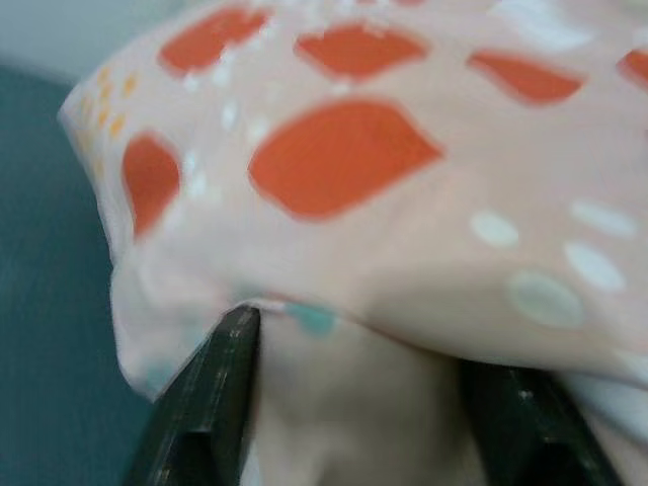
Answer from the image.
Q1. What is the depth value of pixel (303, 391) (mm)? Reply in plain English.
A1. The camera is 88 mm from pixel (303, 391).

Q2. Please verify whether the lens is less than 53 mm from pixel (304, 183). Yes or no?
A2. no

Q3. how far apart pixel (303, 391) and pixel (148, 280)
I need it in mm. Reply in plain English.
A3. About 70 mm, straight-line.

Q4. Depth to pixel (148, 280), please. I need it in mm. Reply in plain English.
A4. It's 131 mm away.

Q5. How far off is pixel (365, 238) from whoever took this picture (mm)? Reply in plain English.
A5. That's 91 mm.

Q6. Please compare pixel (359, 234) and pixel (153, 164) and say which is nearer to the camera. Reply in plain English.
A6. Going with pixel (359, 234).

